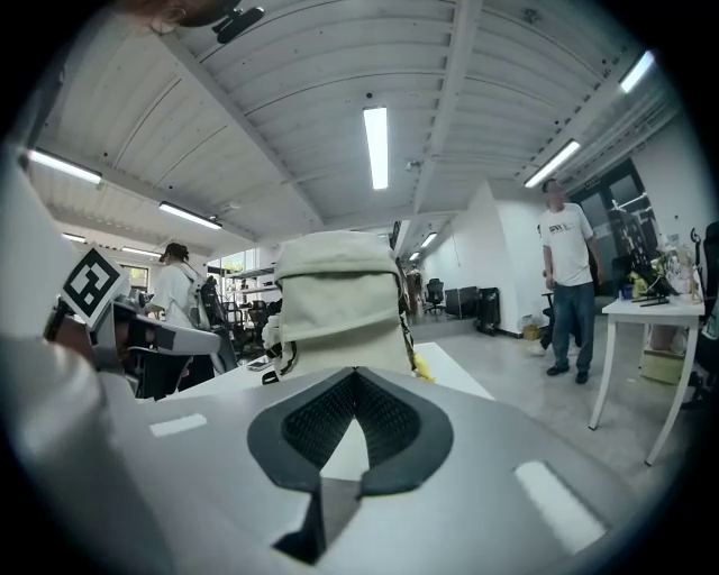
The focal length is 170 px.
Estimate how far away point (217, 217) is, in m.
2.279
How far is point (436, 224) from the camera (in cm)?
410.3
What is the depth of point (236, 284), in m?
3.541
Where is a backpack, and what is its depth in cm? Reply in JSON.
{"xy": [336, 298], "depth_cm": 32.6}
